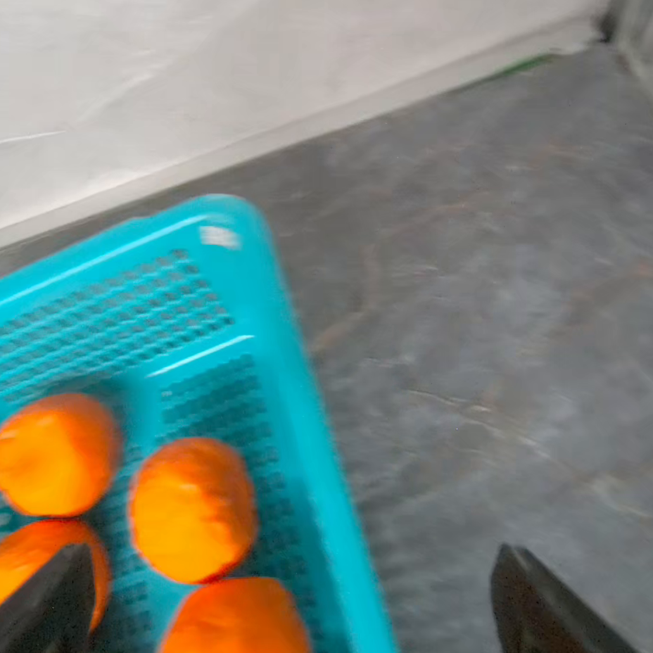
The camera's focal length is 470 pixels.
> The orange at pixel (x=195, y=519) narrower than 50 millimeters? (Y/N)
N
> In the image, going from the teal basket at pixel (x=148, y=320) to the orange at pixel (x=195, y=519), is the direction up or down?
down
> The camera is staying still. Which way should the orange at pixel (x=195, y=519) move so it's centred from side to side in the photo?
right
